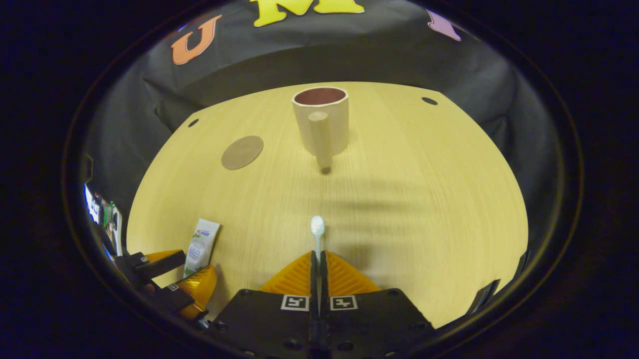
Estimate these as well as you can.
The actual distance between the pale toothbrush at (318,226) and the toothpaste at (202,244) is close to 17.0 cm.
The camera depth at the beige handled cup at (322,119) is 17.0 cm.
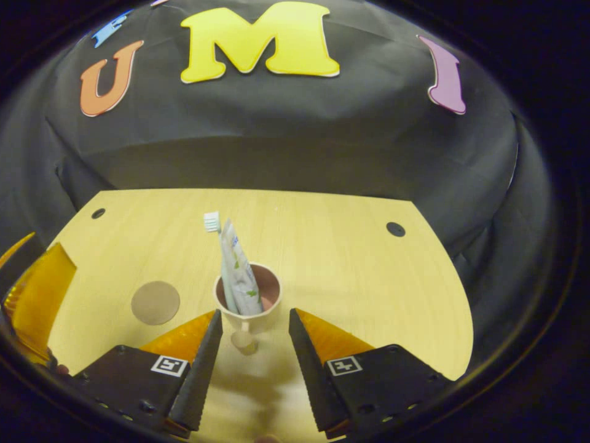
The actual distance between the coaster at (155,303) and pixel (279,271) is close to 21.3 cm.
The camera depth at the pale wooden tabletop at (330,271) is 33.2 cm.
